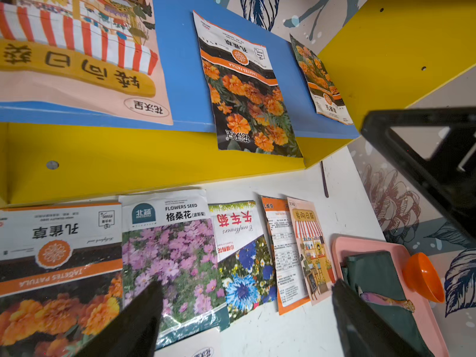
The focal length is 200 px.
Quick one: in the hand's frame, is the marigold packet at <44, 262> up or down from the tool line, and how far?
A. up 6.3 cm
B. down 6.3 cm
B. down 6.3 cm
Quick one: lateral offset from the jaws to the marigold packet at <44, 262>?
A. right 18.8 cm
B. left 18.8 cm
B. left 18.8 cm
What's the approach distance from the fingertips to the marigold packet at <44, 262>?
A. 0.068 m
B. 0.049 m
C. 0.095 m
A. 0.068 m
